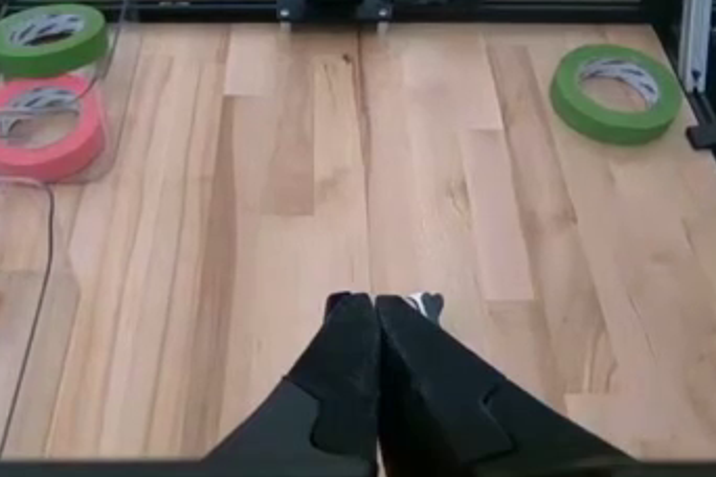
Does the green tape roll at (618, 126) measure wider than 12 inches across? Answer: no
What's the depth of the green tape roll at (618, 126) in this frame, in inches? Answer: 25.2
